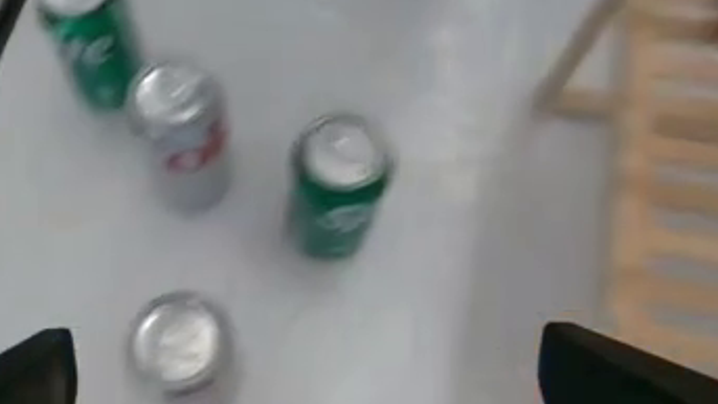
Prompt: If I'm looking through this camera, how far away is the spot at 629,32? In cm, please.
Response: about 43.4cm

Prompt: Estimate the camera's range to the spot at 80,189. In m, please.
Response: about 0.527m

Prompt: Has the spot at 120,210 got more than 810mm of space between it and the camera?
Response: no

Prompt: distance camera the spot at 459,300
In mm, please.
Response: about 528mm

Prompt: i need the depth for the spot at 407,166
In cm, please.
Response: about 57.0cm

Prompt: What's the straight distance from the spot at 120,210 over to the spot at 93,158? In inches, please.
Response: about 2.1in

